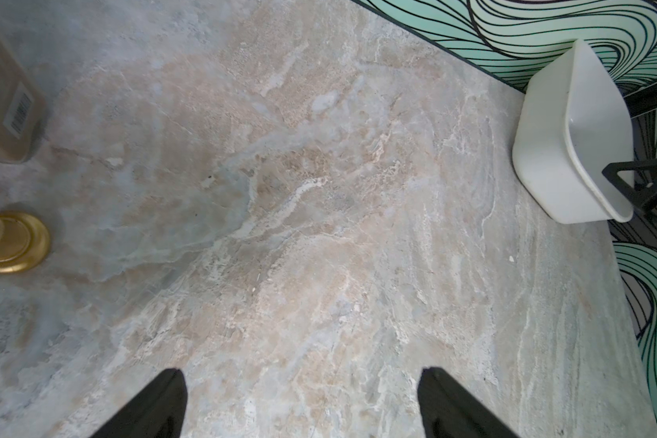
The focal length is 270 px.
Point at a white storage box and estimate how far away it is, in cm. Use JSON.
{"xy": [559, 138], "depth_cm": 32.2}
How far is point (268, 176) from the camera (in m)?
0.205
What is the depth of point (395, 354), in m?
0.223
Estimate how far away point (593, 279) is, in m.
0.402
